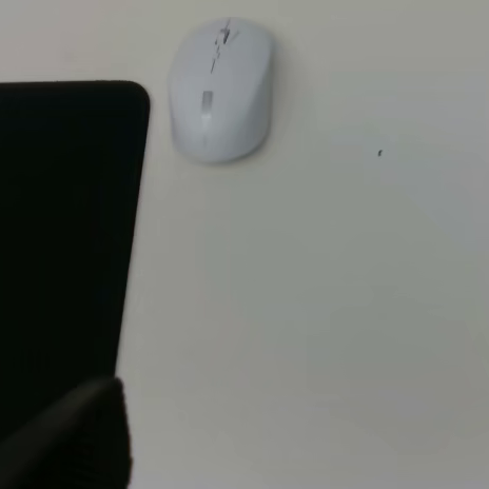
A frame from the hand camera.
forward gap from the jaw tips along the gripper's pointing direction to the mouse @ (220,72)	28 cm
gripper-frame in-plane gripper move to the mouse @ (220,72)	left: 7 cm; up: 2 cm
